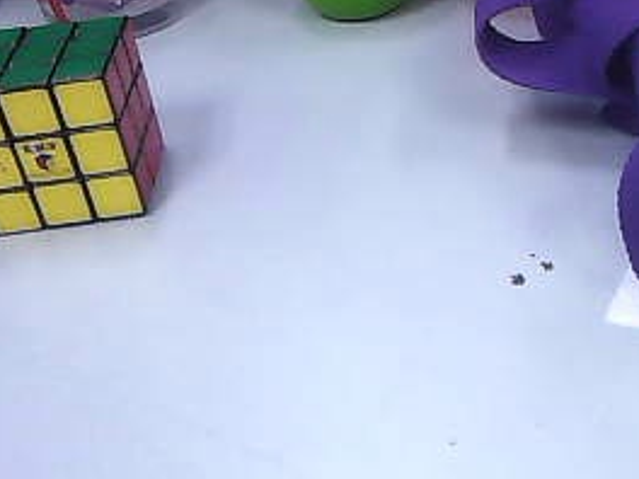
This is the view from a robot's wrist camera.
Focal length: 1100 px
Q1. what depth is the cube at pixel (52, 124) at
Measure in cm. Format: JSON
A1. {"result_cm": 39.9}

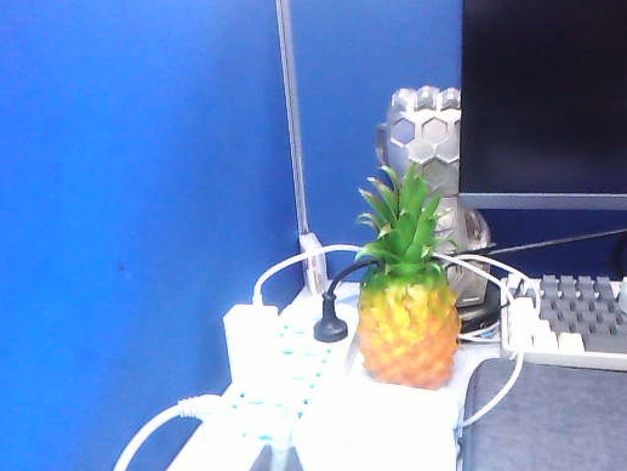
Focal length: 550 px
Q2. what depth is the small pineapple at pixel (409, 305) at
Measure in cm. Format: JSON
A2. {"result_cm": 50.1}

